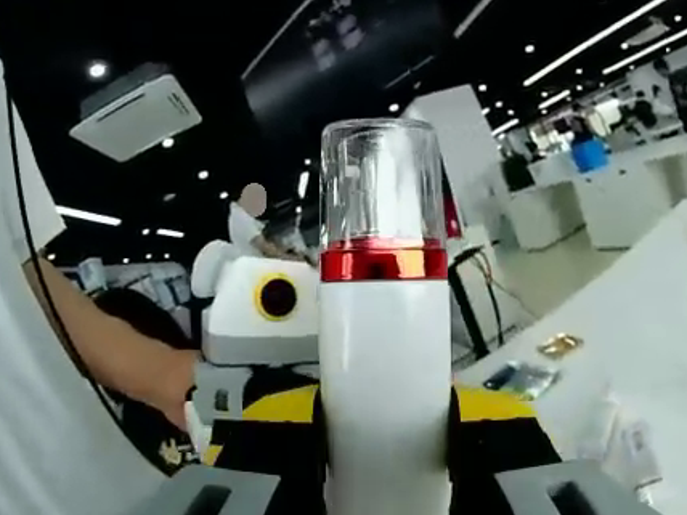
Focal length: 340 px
The surface at <219, 191> appears at a camera distance of 5.1m.
From where the picture was taken, the surface at <532, 243> is about 3.5m away.
The nearer to the camera, of the surface at <512, 125> and the surface at <532, 241>, is the surface at <532, 241>.
How much farther the surface at <487, 352> is than the surface at <564, 320> from the camera: 0.3m.
The scene depth at the surface at <517, 129> is 4.5m.
The distance separating the surface at <487, 352> and the surface at <564, 320> is roughly 0.4m.
